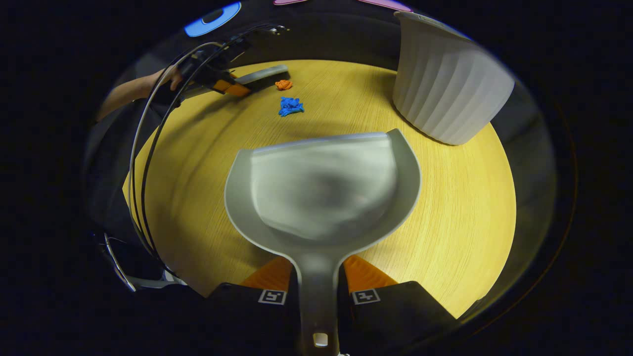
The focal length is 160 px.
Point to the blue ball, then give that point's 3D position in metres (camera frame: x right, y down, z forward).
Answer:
(290, 106), at (-0.046, -0.147, 0.242)

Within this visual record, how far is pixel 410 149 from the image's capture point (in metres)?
0.14

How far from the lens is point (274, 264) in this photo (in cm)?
10.9

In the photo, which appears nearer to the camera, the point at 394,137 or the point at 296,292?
the point at 296,292

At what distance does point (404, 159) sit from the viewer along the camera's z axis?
5.74 inches

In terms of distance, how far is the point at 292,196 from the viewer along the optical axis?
17.1cm

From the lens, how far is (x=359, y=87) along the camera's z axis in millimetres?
283

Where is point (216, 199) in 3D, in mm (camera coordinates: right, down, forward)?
(-148, 29, 197)

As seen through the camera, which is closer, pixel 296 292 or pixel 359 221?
pixel 296 292

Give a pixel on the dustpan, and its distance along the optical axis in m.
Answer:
[321, 190], 0.168 m

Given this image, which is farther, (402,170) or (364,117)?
(364,117)

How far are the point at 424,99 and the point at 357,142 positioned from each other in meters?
0.14

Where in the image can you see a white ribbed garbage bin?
[447,94]

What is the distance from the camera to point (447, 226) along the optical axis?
0.14 m

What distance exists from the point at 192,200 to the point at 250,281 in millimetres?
203

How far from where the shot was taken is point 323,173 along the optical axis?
0.17m

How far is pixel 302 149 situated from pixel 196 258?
0.796 ft

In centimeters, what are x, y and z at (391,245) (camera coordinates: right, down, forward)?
(8.2, 8.0, 14.8)

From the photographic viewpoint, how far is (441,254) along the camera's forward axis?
130 mm

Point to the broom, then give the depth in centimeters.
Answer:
(259, 76), 27.3 centimeters

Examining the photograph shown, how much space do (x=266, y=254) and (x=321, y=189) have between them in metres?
0.11
